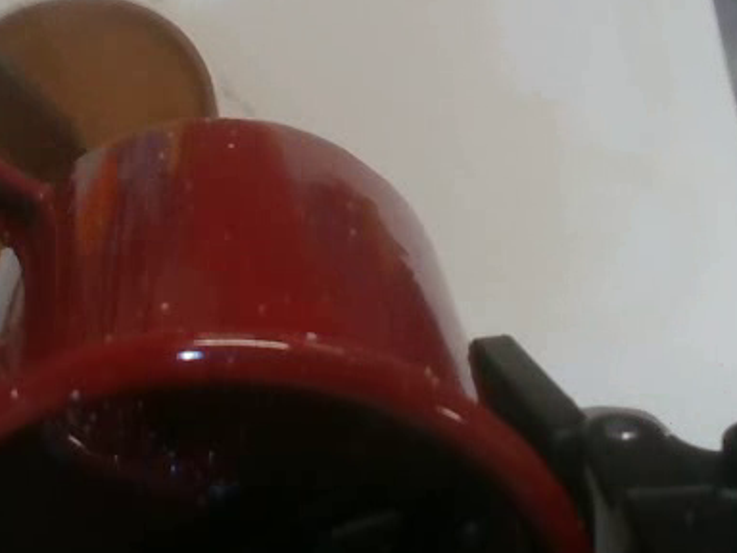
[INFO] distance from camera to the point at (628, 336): 44 cm
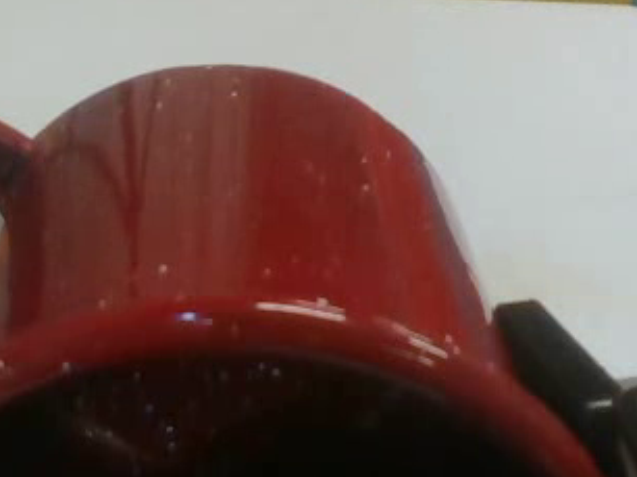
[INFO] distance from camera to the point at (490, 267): 49 cm
